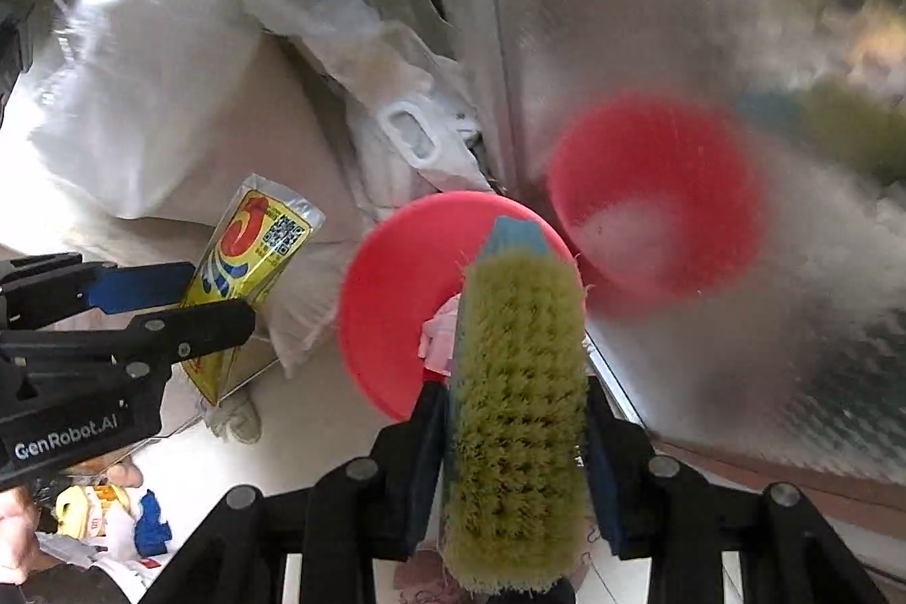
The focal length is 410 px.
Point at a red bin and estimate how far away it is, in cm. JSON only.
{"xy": [387, 309], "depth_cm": 43.7}
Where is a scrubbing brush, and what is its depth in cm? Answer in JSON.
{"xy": [516, 418], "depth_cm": 9.0}
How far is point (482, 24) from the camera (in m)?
0.202
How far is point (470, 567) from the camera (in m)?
0.075
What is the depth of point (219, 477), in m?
0.560
